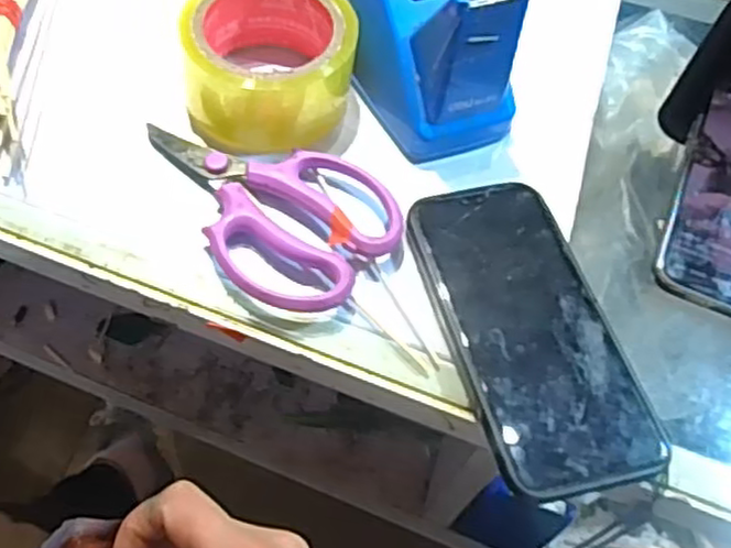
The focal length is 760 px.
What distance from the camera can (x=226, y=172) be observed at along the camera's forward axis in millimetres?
413

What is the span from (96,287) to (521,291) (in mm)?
218

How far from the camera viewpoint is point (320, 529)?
3.471 ft

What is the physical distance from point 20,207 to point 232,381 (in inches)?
8.01

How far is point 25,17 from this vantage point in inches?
18.07

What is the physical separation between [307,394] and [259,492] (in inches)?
21.59

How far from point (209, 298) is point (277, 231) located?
49mm

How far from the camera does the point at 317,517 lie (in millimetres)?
1054

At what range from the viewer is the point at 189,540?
27.1 cm

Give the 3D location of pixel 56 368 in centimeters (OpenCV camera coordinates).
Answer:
(-22.1, 6.8, 53.2)

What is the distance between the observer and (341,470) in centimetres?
51.9

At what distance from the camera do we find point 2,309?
541 mm

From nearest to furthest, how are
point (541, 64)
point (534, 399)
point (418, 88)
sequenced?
point (534, 399) < point (418, 88) < point (541, 64)

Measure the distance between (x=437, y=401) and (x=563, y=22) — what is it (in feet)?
0.99

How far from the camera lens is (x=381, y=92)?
44.7 cm

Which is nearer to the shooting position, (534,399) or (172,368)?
(534,399)

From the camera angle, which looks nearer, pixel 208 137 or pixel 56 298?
pixel 208 137

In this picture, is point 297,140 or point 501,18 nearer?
point 501,18

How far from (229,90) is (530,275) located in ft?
0.62

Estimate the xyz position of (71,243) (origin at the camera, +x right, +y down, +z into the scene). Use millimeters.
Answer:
(-156, -16, 391)

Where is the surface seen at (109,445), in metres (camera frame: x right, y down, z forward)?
(-0.285, 0.191, 0.841)

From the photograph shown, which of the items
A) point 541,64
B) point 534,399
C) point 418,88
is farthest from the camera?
point 541,64

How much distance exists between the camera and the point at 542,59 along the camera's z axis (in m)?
0.51
